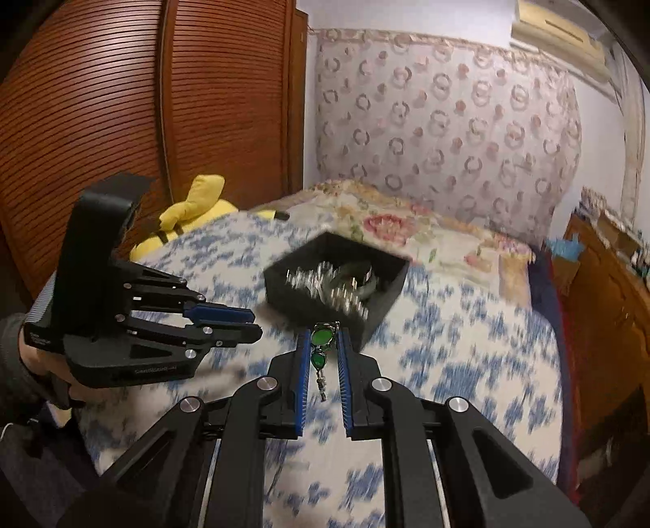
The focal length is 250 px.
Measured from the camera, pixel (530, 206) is 142 centimetres away.
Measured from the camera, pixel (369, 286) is 31 centimetres away.
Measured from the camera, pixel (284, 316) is 29 centimetres away.
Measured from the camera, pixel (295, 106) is 126 centimetres away.
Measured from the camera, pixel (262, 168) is 120 centimetres away.
